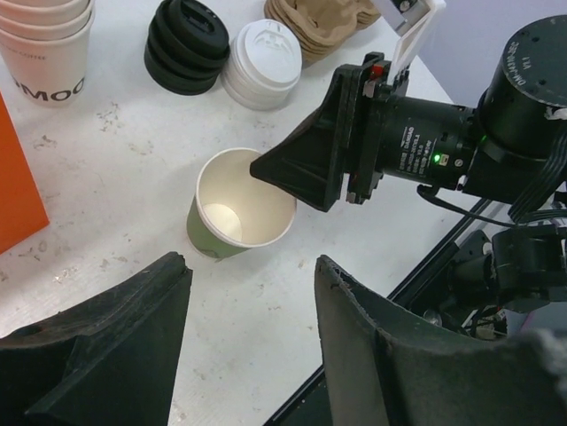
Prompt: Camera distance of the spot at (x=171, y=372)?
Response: 119 mm

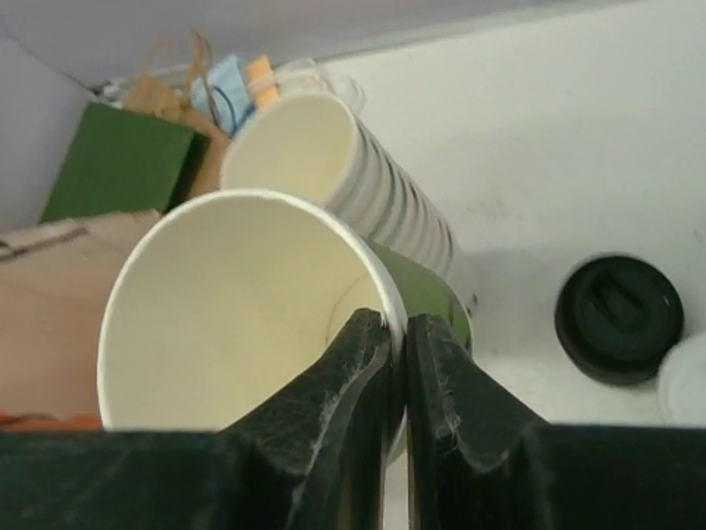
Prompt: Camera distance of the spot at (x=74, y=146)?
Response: 783 mm

